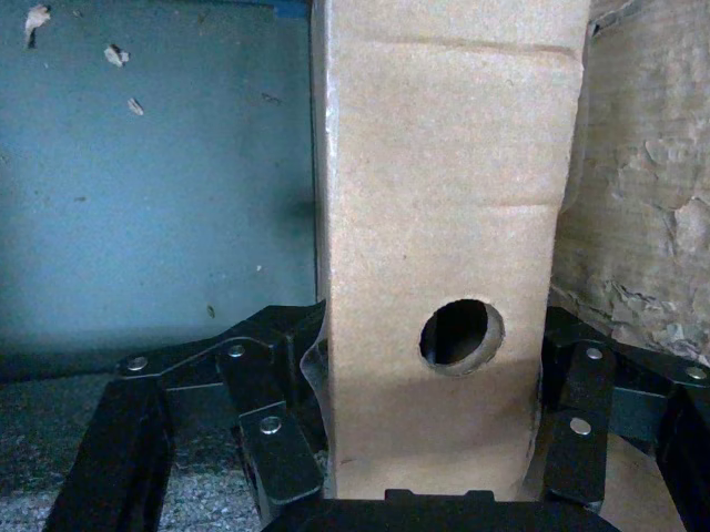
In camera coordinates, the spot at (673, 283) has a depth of 11.6 cm.
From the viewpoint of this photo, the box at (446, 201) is 10.6 cm away.
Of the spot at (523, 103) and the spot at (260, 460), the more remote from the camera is the spot at (523, 103).
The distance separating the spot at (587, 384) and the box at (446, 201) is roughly 5.0 cm.
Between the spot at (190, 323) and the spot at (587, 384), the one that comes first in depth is the spot at (587, 384).
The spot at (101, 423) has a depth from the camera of 9.2 cm.
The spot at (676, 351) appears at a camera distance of 11.8 cm.
